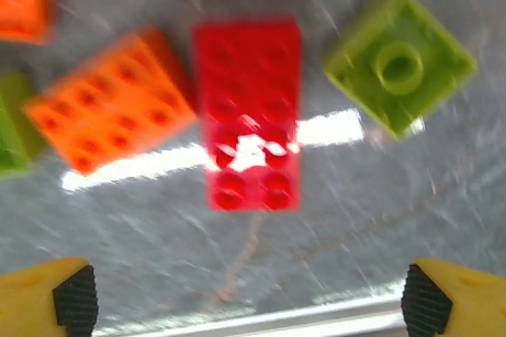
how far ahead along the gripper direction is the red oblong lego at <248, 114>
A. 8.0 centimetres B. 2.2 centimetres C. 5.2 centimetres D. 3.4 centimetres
C

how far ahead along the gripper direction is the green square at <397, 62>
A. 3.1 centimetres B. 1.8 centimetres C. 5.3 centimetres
C

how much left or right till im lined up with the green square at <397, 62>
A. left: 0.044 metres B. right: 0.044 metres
B

